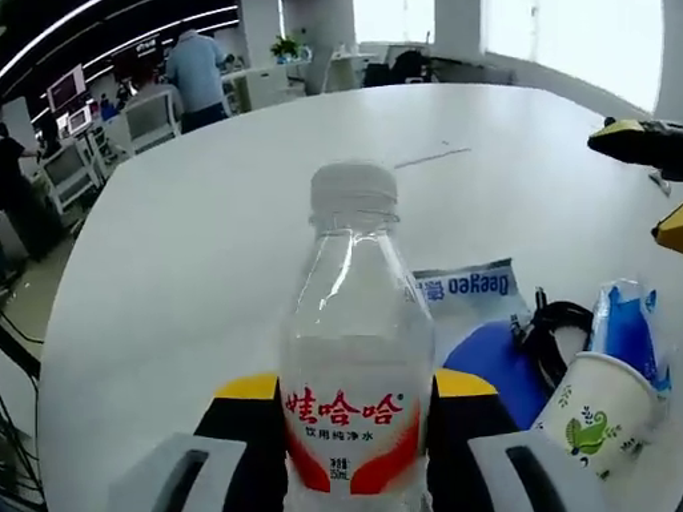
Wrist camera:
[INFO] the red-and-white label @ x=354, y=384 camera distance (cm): 7.4
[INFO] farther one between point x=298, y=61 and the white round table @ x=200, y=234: point x=298, y=61
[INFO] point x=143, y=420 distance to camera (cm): 15.2
